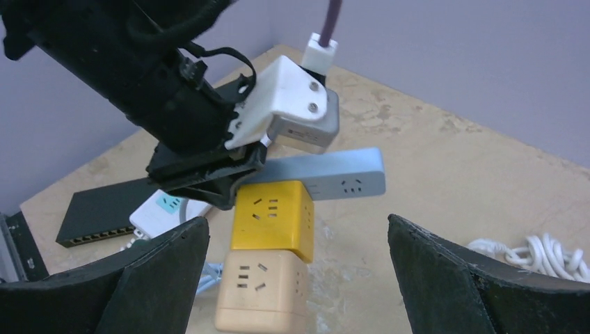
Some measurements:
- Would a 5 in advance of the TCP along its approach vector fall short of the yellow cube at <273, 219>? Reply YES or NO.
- NO
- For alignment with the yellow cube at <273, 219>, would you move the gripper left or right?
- Left, no doubt.
